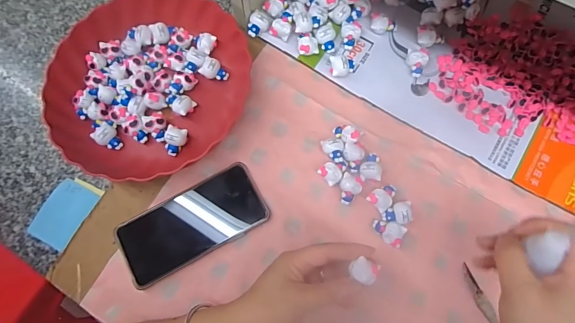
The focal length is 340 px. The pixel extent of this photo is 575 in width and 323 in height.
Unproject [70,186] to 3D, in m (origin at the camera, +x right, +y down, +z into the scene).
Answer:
(-0.260, 0.030, 0.413)

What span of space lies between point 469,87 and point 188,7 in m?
0.366

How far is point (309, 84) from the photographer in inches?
17.42

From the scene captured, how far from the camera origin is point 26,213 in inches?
16.03

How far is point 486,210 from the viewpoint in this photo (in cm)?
38.5

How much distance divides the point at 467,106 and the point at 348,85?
146mm

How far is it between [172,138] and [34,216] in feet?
0.613

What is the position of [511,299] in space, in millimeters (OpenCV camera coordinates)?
(170, 104, 258)

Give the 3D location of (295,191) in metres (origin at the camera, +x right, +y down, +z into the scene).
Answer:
(0.009, 0.036, 0.406)

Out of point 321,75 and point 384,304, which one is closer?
point 384,304

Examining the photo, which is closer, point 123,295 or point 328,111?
point 123,295

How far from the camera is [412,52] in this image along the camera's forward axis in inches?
16.58

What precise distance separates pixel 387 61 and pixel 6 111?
495 millimetres

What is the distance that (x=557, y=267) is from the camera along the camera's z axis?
0.810 ft

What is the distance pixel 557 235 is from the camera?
0.247 m

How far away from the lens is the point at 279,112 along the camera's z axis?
434mm

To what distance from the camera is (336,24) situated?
1.435ft

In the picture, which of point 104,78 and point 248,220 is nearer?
point 248,220

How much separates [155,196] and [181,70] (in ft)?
0.524

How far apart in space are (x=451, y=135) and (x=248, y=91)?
25.7cm

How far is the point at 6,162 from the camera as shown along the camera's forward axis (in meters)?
0.424
